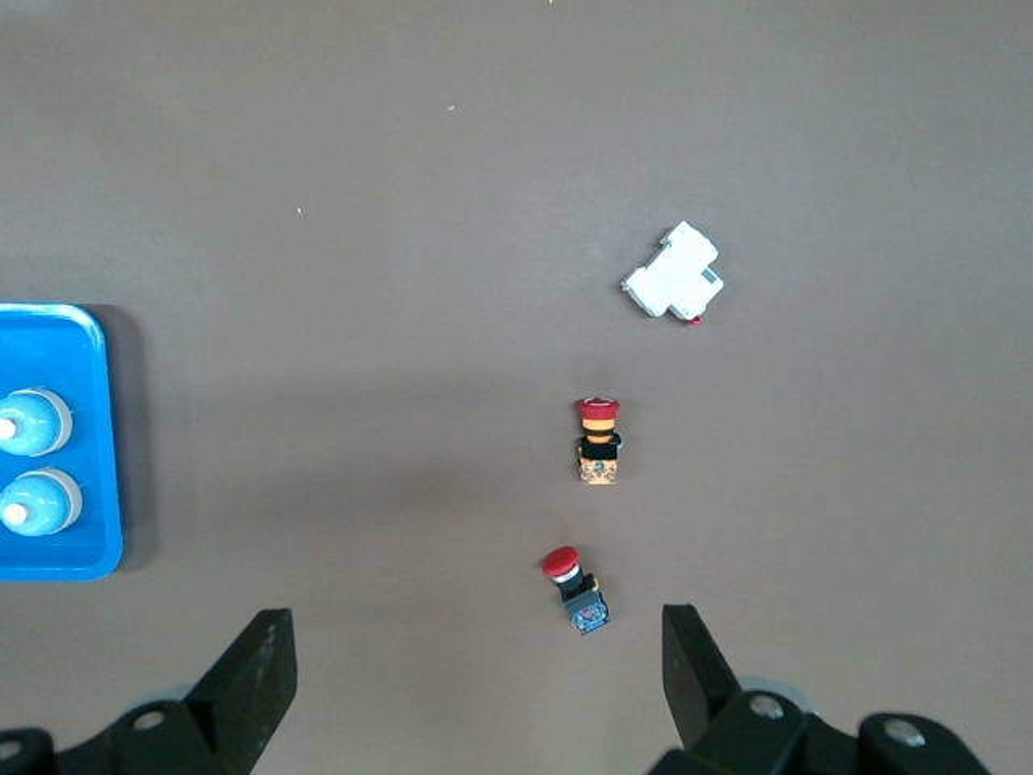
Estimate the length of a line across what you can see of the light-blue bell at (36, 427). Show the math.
True size ~ 6.0 cm
Endpoints: (36, 389), (36, 454)
Size in the image = 454 - 389 = 65 px
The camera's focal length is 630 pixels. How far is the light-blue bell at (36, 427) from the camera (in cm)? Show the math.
Distance = focal length * true size / size in the image = 630 * 6.0 / 65 = 58.2 cm
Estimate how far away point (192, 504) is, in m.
0.61
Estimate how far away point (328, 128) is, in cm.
56.4
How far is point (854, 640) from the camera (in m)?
0.63
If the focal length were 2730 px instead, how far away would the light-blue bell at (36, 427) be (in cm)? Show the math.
Distance = focal length * true size / size in the image = 2730 * 6.0 / 65 = 252.0 cm
